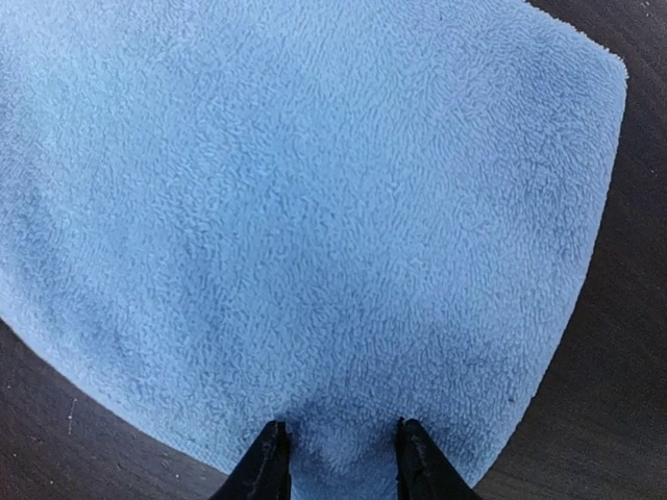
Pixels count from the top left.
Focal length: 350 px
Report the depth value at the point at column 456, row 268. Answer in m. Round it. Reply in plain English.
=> The distance from the camera to the point at column 456, row 268 is 0.09m.
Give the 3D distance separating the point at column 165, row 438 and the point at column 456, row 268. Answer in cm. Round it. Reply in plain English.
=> In the real scene, the point at column 165, row 438 and the point at column 456, row 268 are separated by 10cm, point to point.
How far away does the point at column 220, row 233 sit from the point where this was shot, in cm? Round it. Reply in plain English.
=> The point at column 220, row 233 appears at a camera distance of 9cm.
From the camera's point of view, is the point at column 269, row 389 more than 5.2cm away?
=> Yes.
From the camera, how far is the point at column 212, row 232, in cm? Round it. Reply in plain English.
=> The point at column 212, row 232 appears at a camera distance of 9cm.
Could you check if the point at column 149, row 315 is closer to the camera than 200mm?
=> Yes.
